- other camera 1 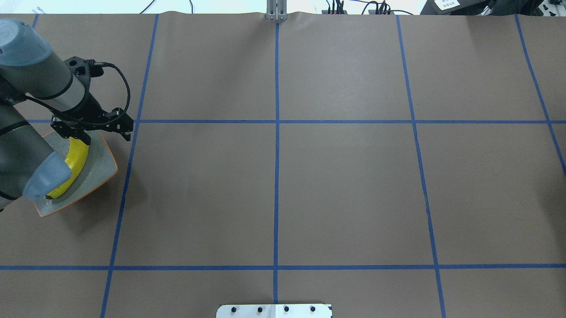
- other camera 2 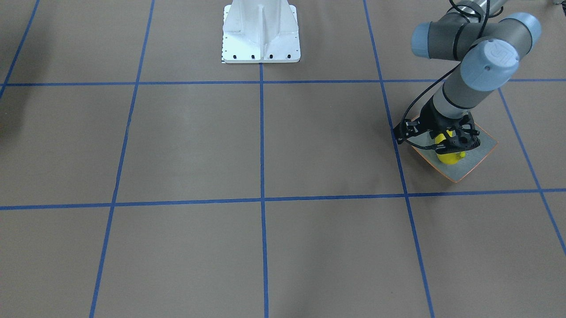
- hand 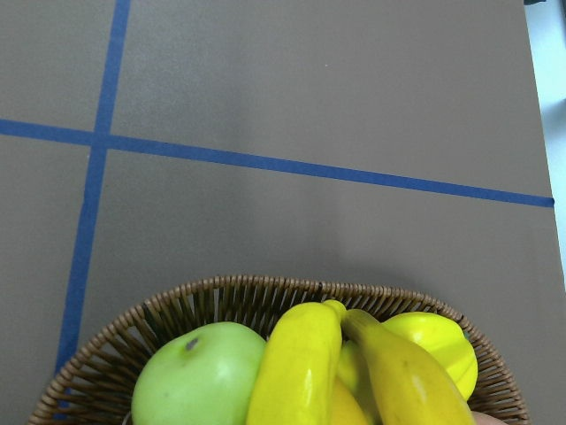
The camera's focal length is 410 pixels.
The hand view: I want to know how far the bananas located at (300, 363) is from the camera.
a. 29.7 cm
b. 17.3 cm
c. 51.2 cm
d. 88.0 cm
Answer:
b
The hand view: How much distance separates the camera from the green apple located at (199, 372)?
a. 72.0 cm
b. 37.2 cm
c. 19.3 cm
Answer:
c
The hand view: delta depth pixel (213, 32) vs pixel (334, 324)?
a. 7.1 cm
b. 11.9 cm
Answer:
b
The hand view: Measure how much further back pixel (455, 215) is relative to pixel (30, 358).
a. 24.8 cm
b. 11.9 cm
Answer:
b
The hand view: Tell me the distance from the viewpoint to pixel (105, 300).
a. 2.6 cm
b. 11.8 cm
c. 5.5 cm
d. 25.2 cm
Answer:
d
